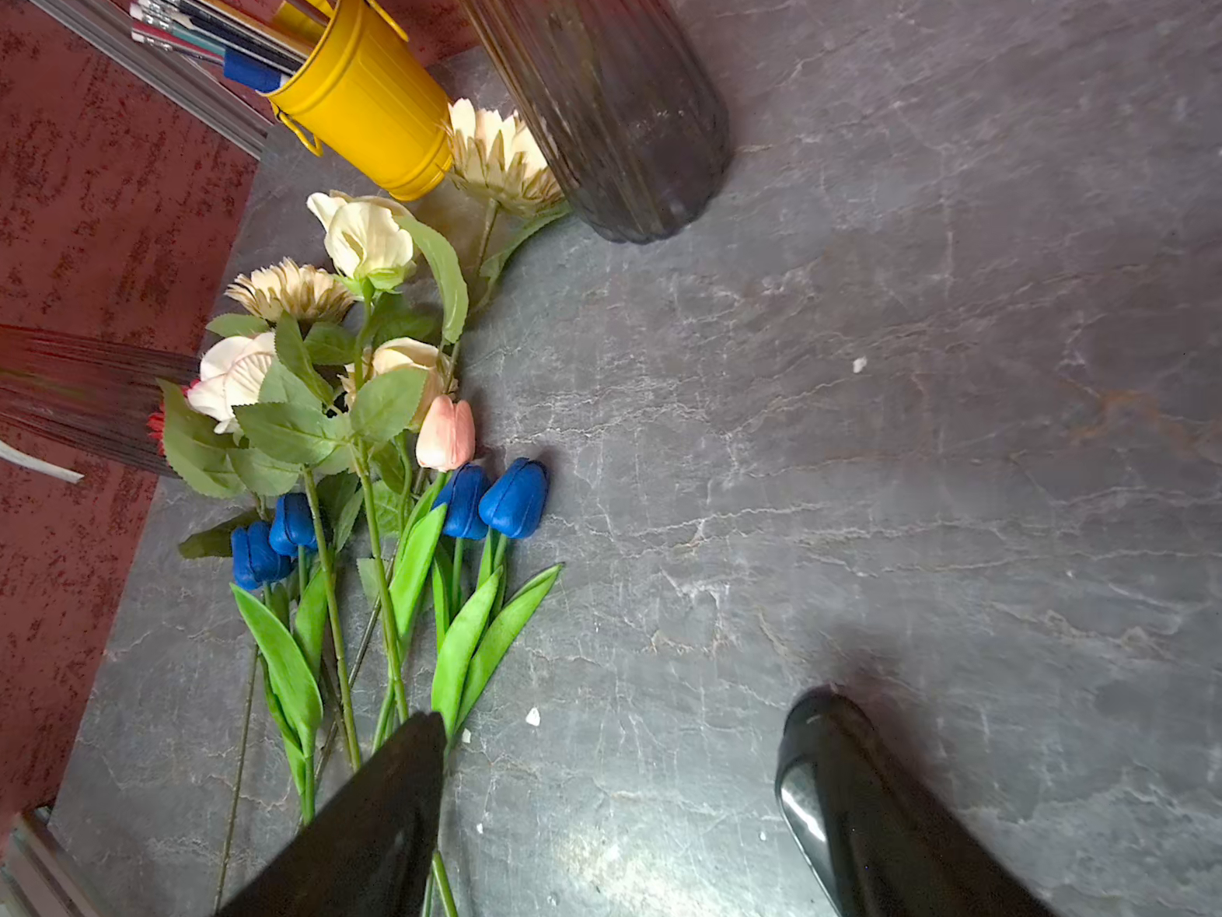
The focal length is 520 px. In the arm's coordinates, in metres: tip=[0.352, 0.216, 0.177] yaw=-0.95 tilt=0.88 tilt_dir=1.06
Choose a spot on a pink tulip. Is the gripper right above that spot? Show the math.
Pink tulip: pixel (447, 435)
Where the gripper would land: (796, 676)
Error right in the image ≈ -0.193 m
Error up in the image ≈ 0.125 m
Image right, in the arm's axes = (cos(yaw), sin(yaw)) = (cos(-0.95), sin(-0.95)) = (0.582, -0.813)
Image up, in the arm's axes = (-sin(yaw), cos(yaw)) = (0.813, 0.582)
Move = error right × image right + error up × image up = -0.193 × (0.582, -0.813) + 0.125 × (0.813, 0.582) = (-0.011, 0.230) m
Goal = tip + move = (0.352, 0.216) + (-0.011, 0.230) = (0.341, 0.446) m
Distance to move = √((-0.011)² + 0.230²) = 0.230 m
Lined up (within 0.02 m)? 0.230 ≥ 0.02, so no
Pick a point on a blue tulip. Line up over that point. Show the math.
Blue tulip: pixel (514, 500)
Where the gripper would land: (796, 676)
Error right in the image ≈ -0.140 m
Error up in the image ≈ 0.081 m
Image right, in the arm's axes = (cos(yaw), sin(yaw)) = (cos(-0.95), sin(-0.95)) = (0.582, -0.813)
Image up, in the arm's axes = (-sin(yaw), cos(yaw)) = (0.813, 0.582)
Move = error right × image right + error up × image up = -0.140 × (0.582, -0.813) + 0.081 × (0.813, 0.582) = (-0.016, 0.161) m
Goal = tip + move = (0.352, 0.216) + (-0.016, 0.161) = (0.336, 0.377) m
Distance to move = √((-0.016)² + 0.161²) = 0.162 m
Already lined up (within 0.02 m)? 0.162 ≥ 0.02, so no
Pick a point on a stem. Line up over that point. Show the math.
Stem: pixel (338, 639)
Where the gripper would land: (796, 676)
Error right in the image ≈ -0.285 m
Error up in the image ≈ 0.011 m
Image right, in the arm's axes = (cos(yaw), sin(yaw)) = (cos(-0.95), sin(-0.95)) = (0.582, -0.813)
Image up, in the arm's axes = (-sin(yaw), cos(yaw)) = (0.813, 0.582)
Move = error right × image right + error up × image up = -0.285 × (0.582, -0.813) + 0.011 × (0.813, 0.582) = (-0.157, 0.238) m
Goal = tip + move = (0.352, 0.216) + (-0.157, 0.238) = (0.195, 0.454) m
Distance to move = √((-0.157)² + 0.238²) = 0.285 m
Already lined up (within 0.02 m)? 0.285 ≥ 0.02, so no
